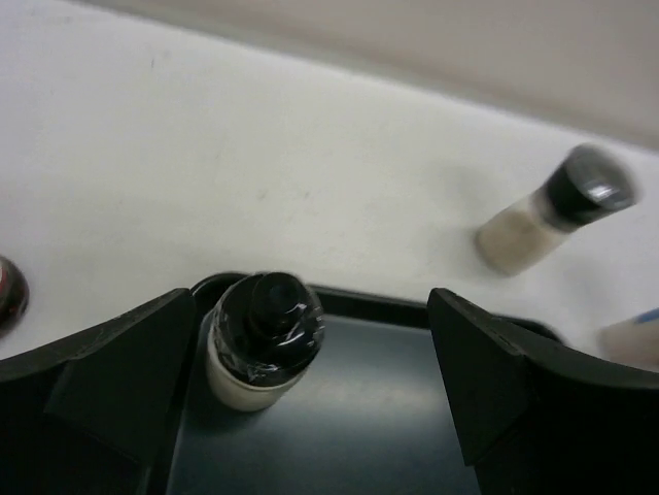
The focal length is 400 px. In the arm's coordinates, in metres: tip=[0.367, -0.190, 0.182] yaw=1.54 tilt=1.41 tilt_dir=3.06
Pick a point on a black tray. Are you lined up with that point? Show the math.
Black tray: at (362, 427)
Where the gripper would land, going straight down: (285, 333)
Error right in the picture ≈ 0.088 m
Error up in the picture ≈ -0.023 m
Picture right, in the arm's axes = (cos(yaw), sin(yaw)) = (cos(1.54), sin(1.54)) = (0.031, 1.000)
Picture up, in the arm's axes = (-sin(yaw), cos(yaw)) = (-1.000, 0.031)
Move = error right × picture right + error up × picture up = 0.088 × (0.031, 1.000) + (-0.023) × (-1.000, 0.031) = (0.026, 0.087) m
New position = tip + move = (0.367, -0.190) + (0.026, 0.087) = (0.393, -0.103) m
Length of the move = √(0.026² + 0.087²) = 0.091 m
Lined up (within 0.02 m)? 0.091 ≥ 0.02, so no
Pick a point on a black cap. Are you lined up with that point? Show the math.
Black cap: at (589, 188)
Where the gripper would land, going straight down: (285, 333)
Error right in the picture ≈ 0.227 m
Error up in the picture ≈ 0.133 m
Picture right, in the arm's axes = (cos(yaw), sin(yaw)) = (cos(1.54), sin(1.54)) = (0.031, 1.000)
Picture up, in the arm's axes = (-sin(yaw), cos(yaw)) = (-1.000, 0.031)
Move = error right × picture right + error up × picture up = 0.227 × (0.031, 1.000) + 0.133 × (-1.000, 0.031) = (-0.126, 0.231) m
New position = tip + move = (0.367, -0.190) + (-0.126, 0.231) = (0.241, 0.041) m
Length of the move = √((-0.126)² + 0.231²) = 0.263 m
Lined up (within 0.02 m)? 0.263 ≥ 0.02, so no
